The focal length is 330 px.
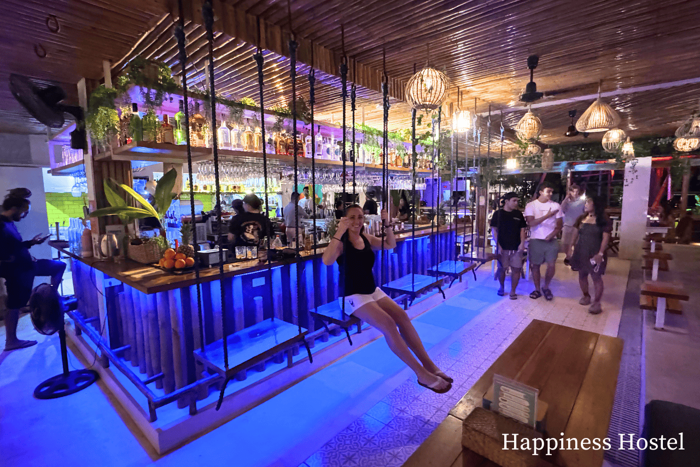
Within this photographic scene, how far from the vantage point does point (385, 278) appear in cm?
457

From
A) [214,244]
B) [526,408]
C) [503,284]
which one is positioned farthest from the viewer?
[503,284]

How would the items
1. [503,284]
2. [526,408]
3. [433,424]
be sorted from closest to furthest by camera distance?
1. [526,408]
2. [433,424]
3. [503,284]

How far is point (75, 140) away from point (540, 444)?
4434 mm

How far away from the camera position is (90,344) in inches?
142

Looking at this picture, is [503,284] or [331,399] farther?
[503,284]

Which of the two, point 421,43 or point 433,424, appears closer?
point 433,424

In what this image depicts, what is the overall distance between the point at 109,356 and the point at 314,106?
434 cm

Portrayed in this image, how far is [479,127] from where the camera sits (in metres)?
5.95

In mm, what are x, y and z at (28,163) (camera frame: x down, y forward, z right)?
(-1258, 6016, -5830)

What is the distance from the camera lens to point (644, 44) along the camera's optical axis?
11.3 ft

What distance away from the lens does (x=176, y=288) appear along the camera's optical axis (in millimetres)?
2508

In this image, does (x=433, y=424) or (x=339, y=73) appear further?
(x=339, y=73)

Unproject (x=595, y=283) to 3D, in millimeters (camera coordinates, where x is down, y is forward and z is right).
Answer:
(737, 4867, 3603)

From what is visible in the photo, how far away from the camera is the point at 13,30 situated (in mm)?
2629

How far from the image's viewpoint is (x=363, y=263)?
2.81m

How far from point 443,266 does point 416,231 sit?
2.81ft

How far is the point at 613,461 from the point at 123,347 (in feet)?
12.9

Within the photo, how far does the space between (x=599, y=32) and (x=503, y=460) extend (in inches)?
151

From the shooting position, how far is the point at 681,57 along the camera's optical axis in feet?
12.7

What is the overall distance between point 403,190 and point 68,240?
5604 mm

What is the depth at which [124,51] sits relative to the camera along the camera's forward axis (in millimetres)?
3045

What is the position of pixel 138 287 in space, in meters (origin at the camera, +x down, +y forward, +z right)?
(0.38, 2.32, -1.48)
